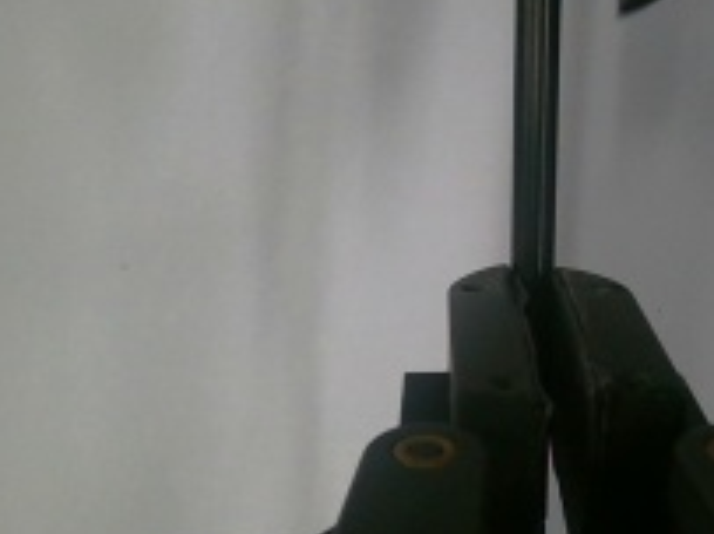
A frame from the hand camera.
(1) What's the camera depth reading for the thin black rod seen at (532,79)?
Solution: 0.097m
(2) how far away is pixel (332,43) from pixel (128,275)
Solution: 0.069m
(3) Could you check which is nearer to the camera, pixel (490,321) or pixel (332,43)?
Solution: pixel (490,321)
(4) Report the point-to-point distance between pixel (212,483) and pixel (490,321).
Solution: 0.111m
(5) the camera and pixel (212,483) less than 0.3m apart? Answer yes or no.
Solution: yes
